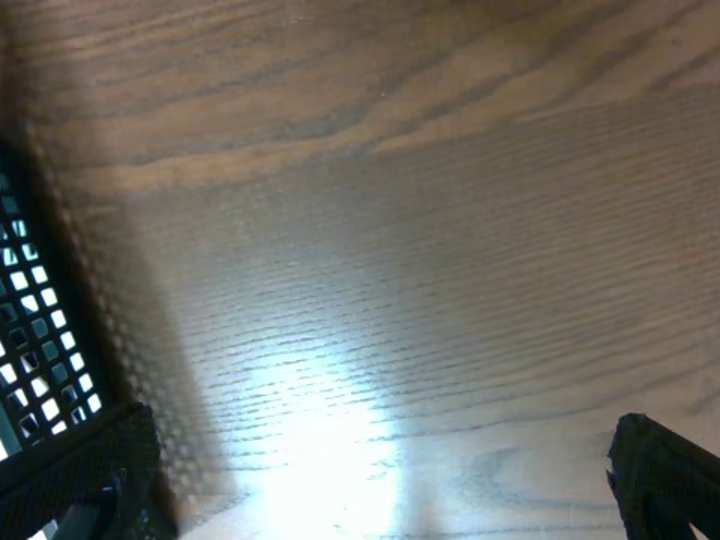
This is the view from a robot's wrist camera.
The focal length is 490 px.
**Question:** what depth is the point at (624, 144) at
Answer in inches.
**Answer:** About 9.5 inches.

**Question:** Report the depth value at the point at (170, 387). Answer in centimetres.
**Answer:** About 28.7 centimetres.

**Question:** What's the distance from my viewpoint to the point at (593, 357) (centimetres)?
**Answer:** About 26.6 centimetres.

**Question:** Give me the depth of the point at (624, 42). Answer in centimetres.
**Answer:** About 23.3 centimetres.

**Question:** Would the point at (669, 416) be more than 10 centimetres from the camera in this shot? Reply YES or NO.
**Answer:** YES.

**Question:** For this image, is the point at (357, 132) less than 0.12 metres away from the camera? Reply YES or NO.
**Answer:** NO.

